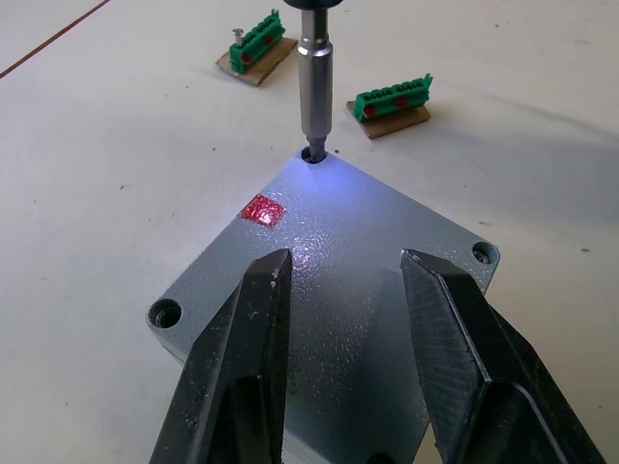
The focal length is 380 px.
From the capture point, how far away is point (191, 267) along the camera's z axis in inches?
4.16

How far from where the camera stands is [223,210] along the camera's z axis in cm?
17.9

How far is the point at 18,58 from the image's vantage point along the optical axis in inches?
8.60

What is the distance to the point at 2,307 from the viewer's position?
0.146 meters

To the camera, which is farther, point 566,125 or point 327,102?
point 566,125

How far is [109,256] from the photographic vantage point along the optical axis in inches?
6.34

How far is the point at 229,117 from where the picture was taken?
21.0 cm

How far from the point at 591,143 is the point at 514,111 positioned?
4.9 cm

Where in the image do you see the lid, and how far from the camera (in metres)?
(339, 281), 0.108 metres

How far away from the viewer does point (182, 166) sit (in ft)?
0.621

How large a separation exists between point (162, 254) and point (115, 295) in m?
0.025

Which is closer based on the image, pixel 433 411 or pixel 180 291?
pixel 433 411

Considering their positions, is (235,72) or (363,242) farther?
(235,72)

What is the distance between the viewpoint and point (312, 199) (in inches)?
4.78

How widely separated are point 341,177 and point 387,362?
0.060m

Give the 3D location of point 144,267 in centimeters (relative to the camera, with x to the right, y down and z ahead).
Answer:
(-7.0, 1.5, 16.0)

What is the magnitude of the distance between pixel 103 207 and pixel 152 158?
3.5 cm

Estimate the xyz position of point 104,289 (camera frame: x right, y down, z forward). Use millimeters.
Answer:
(-83, 24, 154)
